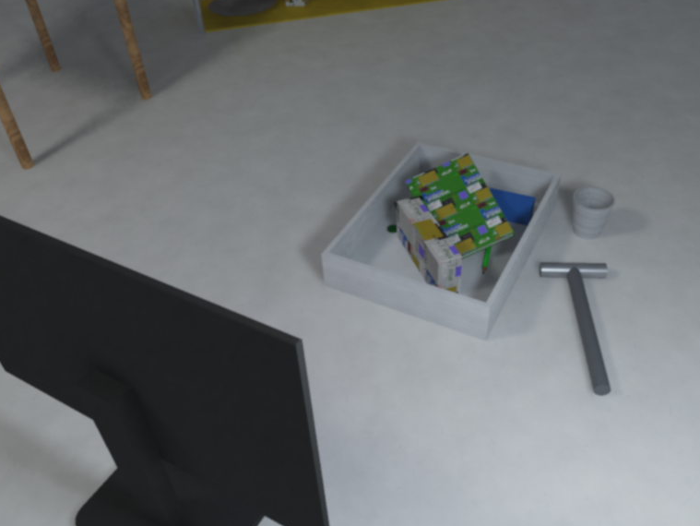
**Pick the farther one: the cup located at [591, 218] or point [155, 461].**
The cup located at [591, 218]

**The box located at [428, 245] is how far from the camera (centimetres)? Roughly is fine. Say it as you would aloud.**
One hundred twelve centimetres

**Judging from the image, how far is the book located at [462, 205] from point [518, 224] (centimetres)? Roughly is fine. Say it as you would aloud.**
Thirteen centimetres

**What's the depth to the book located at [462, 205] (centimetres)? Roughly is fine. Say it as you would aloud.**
One hundred twenty-three centimetres

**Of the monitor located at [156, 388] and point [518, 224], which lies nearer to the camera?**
The monitor located at [156, 388]

